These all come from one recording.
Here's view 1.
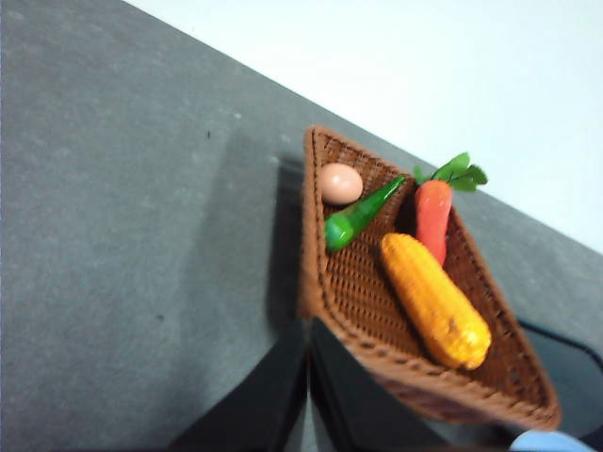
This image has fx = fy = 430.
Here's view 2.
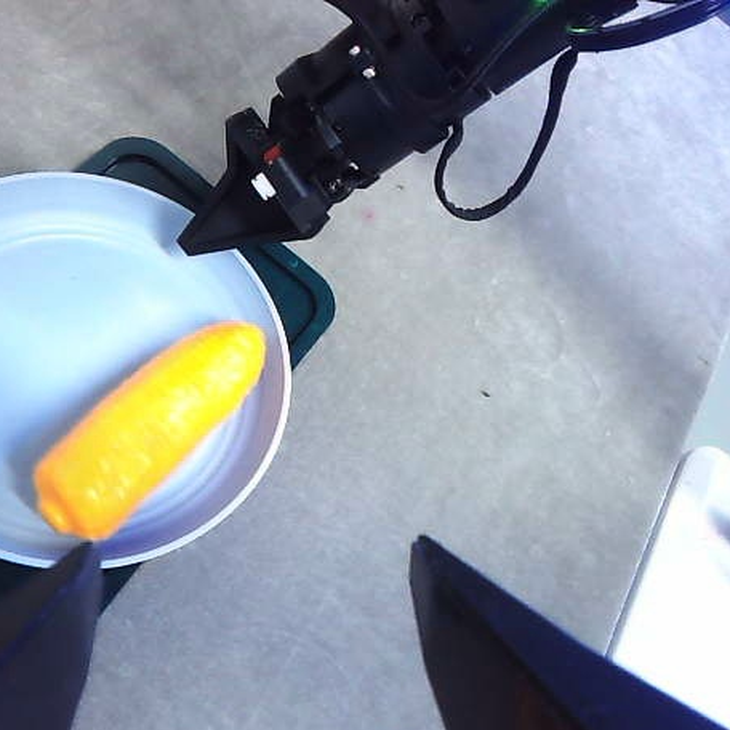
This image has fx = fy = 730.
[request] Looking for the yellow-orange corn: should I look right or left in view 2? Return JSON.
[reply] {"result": "left"}
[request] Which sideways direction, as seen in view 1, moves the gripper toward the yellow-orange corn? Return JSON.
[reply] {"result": "right"}
